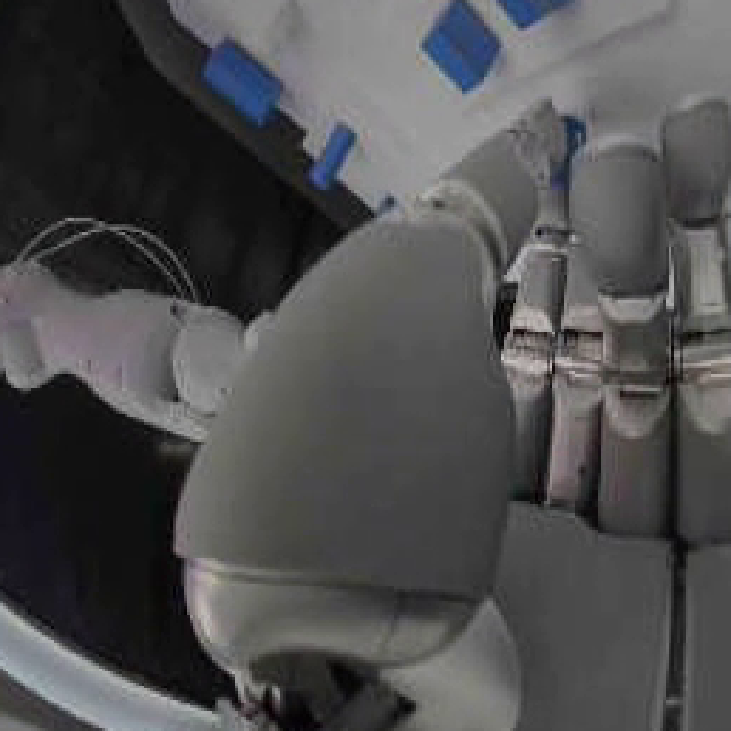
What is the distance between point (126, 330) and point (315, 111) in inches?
10.18

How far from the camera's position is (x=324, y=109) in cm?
24.3

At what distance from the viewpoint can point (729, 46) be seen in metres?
0.05

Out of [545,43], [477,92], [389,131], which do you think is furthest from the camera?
[389,131]

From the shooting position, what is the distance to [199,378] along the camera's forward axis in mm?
343

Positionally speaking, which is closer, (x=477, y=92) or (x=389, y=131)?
(x=477, y=92)

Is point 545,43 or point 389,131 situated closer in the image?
point 545,43

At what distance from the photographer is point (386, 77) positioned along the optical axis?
164 mm

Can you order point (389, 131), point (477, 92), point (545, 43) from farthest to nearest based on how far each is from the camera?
point (389, 131), point (477, 92), point (545, 43)

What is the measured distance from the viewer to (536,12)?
0.07 meters

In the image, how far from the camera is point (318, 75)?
20.8 cm

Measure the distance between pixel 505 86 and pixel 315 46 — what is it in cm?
11.8

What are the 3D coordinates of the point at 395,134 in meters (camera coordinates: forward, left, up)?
(0.209, -0.014, 0.107)

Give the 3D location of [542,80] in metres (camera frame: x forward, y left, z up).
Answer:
(0.106, -0.058, 0.078)

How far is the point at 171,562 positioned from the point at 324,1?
1.45m

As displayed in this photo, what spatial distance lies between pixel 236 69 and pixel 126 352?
0.783 ft

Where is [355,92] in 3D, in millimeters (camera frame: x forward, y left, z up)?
(196, 11, 121)

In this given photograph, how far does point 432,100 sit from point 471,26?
0.209ft

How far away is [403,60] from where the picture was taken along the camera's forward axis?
145mm

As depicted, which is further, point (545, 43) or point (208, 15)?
point (208, 15)

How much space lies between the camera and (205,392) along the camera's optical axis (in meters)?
0.34

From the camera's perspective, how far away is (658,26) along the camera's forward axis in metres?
0.06
